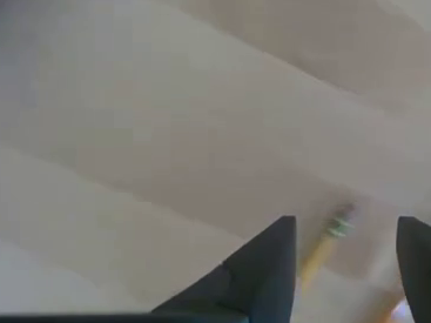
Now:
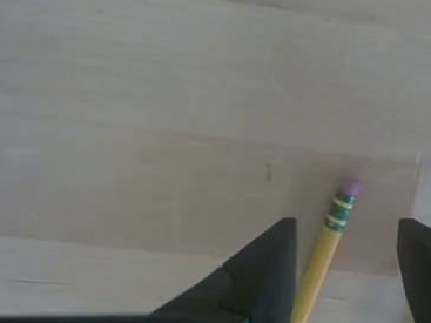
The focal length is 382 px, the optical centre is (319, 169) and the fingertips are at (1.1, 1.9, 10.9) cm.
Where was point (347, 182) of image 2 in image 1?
[347, 207]
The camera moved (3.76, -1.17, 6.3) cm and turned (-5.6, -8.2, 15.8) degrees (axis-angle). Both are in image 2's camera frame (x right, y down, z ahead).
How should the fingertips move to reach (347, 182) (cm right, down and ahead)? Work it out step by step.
In image 1: (347, 207)
Lens distortion: small
Without the rotation = (347, 207) rotated by (5.6, 8.2, -15.8) degrees = (406, 154)
Shift in x = 406 - 347 = 59 px
Pixels from centre = 406 - 319 = 87 px
Depth = (focal length · move right - pixels from centre · move ahead) / shift = (382 · 3.76 - 87 · 6.3) / 59 = (1436.32 - 548.1) / 59 = 888.22 / 59 = 15.1 cm
Right of the camera = (x - centre x) · depth / focal length = (347 - 319) · 15.1 / 382 = 1.1 cm
Down from the camera = (y - centre y) · depth / focal length = (182 - 169) · 15.1 / 382 = 0.5 cm
Offset = (right, down, depth) - fingertips = (1.1, 0.5, 15.1) - (1.1, 1.9, 10.9) = (0.0, -1.4, 4.2) cm
Between the fingers? no
